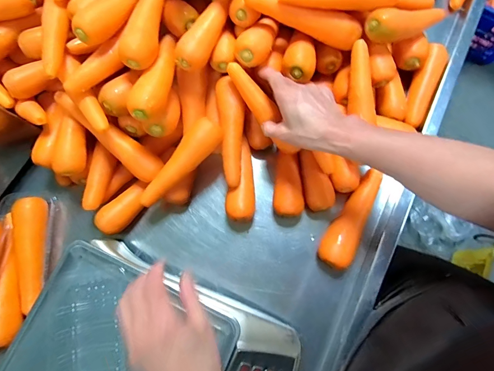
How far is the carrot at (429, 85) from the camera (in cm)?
53.6
